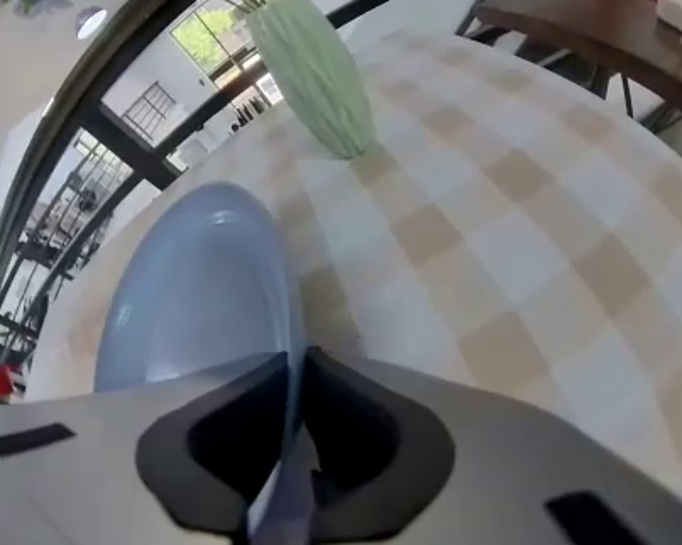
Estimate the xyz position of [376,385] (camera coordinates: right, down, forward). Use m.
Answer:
(0.012, 0.037, 0.085)

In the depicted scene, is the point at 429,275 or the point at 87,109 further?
the point at 87,109

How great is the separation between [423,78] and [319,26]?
13.5 centimetres

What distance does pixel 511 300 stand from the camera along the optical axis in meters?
0.111

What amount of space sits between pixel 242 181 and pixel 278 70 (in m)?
0.150

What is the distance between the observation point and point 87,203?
262.8 centimetres

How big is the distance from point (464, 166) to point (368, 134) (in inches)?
2.98

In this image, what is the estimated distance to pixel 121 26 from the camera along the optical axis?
19.0 cm

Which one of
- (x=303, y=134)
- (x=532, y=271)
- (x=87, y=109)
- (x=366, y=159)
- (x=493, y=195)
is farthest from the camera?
(x=87, y=109)

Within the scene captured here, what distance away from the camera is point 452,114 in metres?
0.167

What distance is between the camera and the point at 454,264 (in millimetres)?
129

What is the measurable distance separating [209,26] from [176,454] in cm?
681.9

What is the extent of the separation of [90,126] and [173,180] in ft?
0.701

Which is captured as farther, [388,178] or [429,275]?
[388,178]

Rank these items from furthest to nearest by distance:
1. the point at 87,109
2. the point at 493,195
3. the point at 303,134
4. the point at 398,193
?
the point at 87,109 → the point at 303,134 → the point at 398,193 → the point at 493,195

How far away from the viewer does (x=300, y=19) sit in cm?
9.9

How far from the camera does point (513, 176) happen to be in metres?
0.130

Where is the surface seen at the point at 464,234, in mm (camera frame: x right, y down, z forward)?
(66, -19, 132)

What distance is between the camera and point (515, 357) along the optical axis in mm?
102

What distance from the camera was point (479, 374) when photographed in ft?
0.348

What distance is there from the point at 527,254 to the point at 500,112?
0.110 metres

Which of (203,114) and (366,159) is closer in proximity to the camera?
(366,159)

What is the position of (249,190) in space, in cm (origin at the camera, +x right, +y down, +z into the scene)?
(-9.2, -8.2, 23.8)
